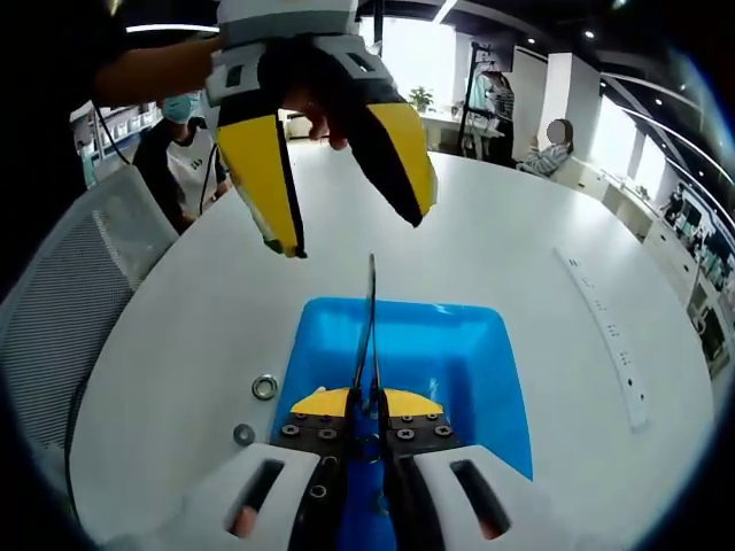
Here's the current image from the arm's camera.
Is the tweezers at [370, 321] in front of point [471, 229], as seen from the camera?
A. Yes B. No
A.
I want to know how far point [542, 268] is from the camera.
A. 6.2 in B. 10.2 in
B.
Let me know the depth of point [312, 319].
A. 11.5 in B. 5.3 in
B.
how far between the tweezers at [370, 321] and point [430, 82]
A. 75.2 in B. 147.6 in
B.
distance from point [183, 318] to point [528, 230]?
A. 9.4 in B. 18.8 in C. 37.6 in D. 75.3 in
B.
Would you say point [233, 289] or point [528, 230] is farther from the camera?
A. point [233, 289] B. point [528, 230]
B.
So how far away from us is point [183, 318] in this picture?
A. 3.4 in B. 1.6 in C. 7.2 in
C.
